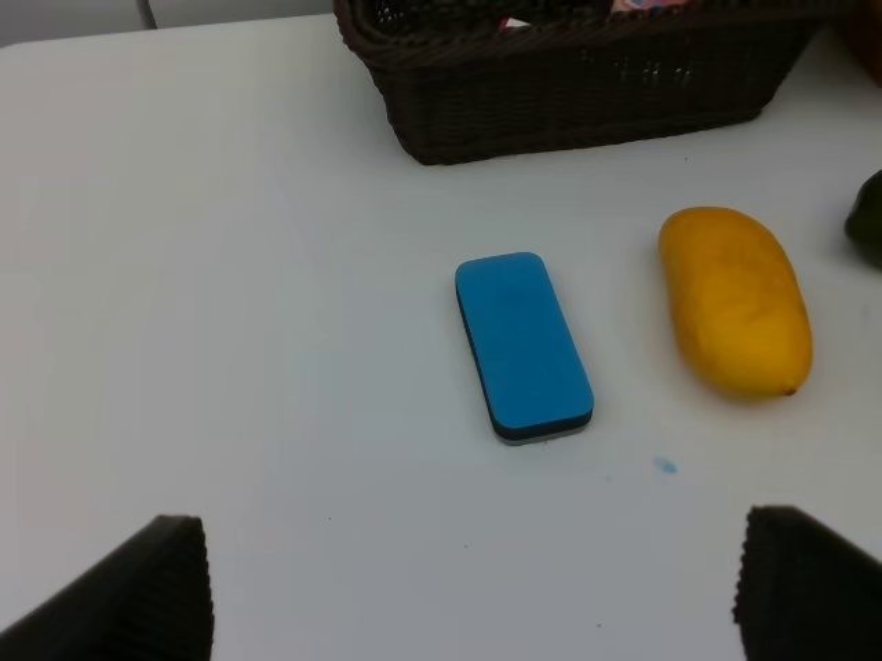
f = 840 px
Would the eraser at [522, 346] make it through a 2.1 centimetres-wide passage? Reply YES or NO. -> NO
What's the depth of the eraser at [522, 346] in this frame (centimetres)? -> around 41.6 centimetres
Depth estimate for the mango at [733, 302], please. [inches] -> around 15.2 inches
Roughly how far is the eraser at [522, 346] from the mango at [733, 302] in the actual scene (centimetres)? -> around 10.0 centimetres
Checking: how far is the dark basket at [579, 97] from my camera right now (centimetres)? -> around 48.8 centimetres
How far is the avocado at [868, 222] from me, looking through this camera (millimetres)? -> around 438 millimetres
